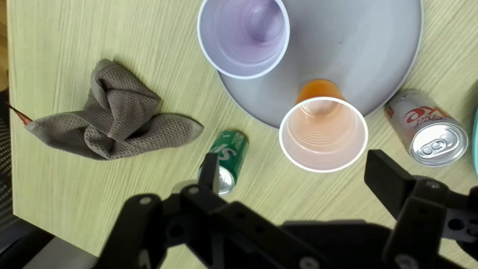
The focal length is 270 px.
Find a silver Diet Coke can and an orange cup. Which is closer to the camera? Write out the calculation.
Silver Diet Coke can: at (429, 128), depth ≈ 28.5 cm
Orange cup: at (324, 136), depth ≈ 36.2 cm
Compare the depths: 28.5 < 36.2
Closer: silver Diet Coke can
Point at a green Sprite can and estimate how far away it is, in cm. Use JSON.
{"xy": [231, 153], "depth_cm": 39.4}
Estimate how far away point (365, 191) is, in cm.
45.6
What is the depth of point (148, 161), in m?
0.53
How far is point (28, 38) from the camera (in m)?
0.47
